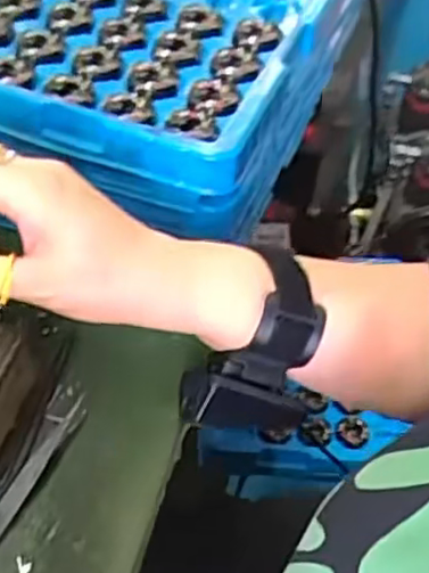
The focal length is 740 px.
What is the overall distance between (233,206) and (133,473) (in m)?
0.168

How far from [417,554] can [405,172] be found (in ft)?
2.635

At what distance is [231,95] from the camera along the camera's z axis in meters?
0.468

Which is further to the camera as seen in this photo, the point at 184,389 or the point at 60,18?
the point at 60,18

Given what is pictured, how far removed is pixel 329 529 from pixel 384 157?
90.2 cm

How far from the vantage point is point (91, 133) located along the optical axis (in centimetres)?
42.8

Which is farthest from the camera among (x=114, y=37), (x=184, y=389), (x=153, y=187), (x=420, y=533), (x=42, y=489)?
(x=114, y=37)

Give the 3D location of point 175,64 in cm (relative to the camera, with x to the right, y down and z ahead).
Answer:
(-2.6, -13.5, 48.8)

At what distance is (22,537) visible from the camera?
343mm

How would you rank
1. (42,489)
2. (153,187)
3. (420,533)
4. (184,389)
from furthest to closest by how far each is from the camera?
(153,187)
(184,389)
(42,489)
(420,533)

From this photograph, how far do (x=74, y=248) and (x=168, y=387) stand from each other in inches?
4.28

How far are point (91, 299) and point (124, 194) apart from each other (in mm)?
111

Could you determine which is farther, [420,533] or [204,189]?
[204,189]

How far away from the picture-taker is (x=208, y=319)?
37.3cm

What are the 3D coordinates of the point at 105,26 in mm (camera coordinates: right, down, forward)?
(-72, -164, 506)

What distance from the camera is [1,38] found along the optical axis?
0.490 meters

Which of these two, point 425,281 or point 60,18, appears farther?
point 60,18

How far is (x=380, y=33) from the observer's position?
150.9 cm

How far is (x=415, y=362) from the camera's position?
15.51 inches

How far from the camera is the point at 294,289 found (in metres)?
0.383

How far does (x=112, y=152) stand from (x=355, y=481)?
0.768ft

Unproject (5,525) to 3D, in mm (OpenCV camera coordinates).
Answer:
(-103, 118, 345)

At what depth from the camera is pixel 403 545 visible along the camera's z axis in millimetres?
244
